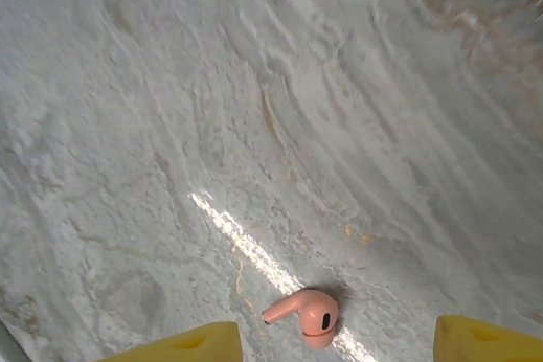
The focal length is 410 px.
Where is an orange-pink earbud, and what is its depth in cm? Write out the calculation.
Position in the image: (316, 308)
Endpoints: (281, 300), (335, 330)
Size in pixels = √((335 − 281)² + (330 − 300)²) = 62 px
Real size ≈ 2.5 cm
Distance = focal length × real size ÷ size in pixels = 410 × 2.5 ÷ 62 = 16.5 cm
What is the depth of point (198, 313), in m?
0.183
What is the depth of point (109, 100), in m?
0.195
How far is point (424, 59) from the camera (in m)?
0.154
